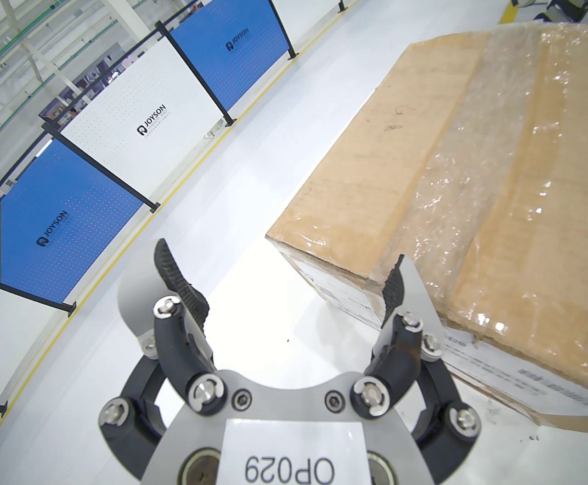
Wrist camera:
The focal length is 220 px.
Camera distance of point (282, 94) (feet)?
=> Depth: 8.1 feet.
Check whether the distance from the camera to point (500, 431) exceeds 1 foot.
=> yep
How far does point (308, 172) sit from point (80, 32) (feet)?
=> Straight line: 21.6 feet.
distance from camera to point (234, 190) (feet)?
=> The depth is 6.2 feet.
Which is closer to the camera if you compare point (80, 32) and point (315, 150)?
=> Point (315, 150) sits closer.
